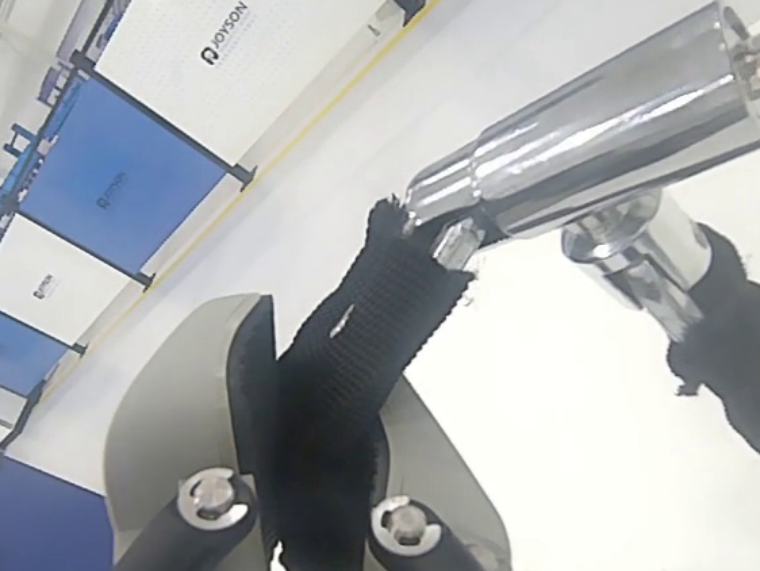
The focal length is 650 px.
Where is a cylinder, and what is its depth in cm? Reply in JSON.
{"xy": [660, 112], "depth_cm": 8.2}
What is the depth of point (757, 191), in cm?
38.1
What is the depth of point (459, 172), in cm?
10.2
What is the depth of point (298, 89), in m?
3.59
